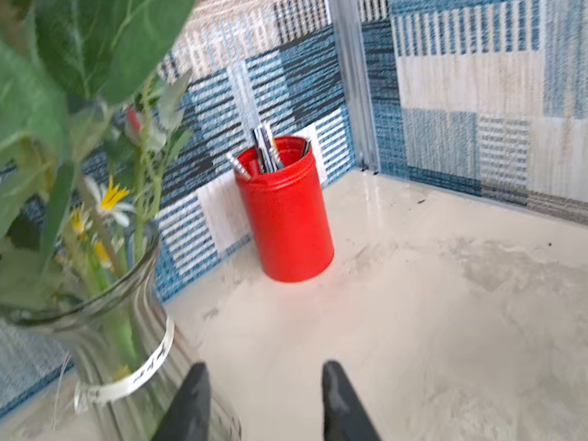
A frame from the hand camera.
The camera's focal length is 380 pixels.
Horizontally, the vase seen at (134,357) is offset from the gripper to the left.
For the fingertips to be even with the vase seen at (134,357), the arm must advance 9.0 cm.
